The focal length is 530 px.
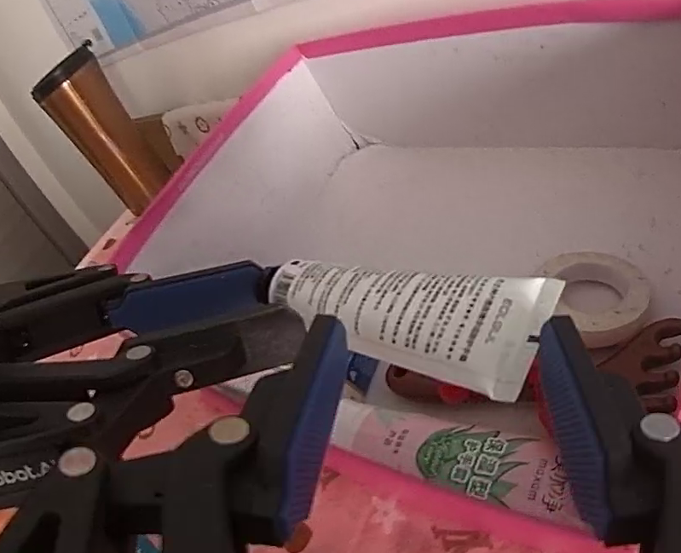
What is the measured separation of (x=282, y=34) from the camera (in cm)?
41.8

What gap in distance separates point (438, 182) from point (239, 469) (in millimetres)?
298

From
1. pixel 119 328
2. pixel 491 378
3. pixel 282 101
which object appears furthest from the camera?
pixel 282 101

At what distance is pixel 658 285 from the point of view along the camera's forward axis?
22.0 centimetres

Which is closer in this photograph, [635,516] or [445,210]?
[635,516]

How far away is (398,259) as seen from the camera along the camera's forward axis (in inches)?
12.79

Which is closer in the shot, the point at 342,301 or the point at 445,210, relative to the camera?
the point at 342,301

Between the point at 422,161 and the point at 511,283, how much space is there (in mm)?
259

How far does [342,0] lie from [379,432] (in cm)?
30.3

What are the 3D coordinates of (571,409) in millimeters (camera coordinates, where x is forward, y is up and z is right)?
(88, -26, 41)

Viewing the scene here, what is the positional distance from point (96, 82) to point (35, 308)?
0.407 m

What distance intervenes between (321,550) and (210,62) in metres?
0.467

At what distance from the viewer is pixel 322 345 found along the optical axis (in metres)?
0.108

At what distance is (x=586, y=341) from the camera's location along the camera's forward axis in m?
0.206

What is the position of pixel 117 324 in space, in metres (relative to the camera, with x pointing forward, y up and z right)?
(0.176, -0.019, -0.080)

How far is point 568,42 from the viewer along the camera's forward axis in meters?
0.241

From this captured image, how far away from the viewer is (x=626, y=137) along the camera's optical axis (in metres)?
0.272

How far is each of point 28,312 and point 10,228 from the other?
1427 mm

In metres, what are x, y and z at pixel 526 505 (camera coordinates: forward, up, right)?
(0.179, -0.091, 0.066)

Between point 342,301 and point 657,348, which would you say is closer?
point 342,301

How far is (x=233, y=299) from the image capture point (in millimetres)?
187

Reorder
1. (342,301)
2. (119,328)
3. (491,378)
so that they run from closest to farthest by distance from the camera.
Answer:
(491,378)
(342,301)
(119,328)

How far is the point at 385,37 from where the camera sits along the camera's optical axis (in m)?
0.311
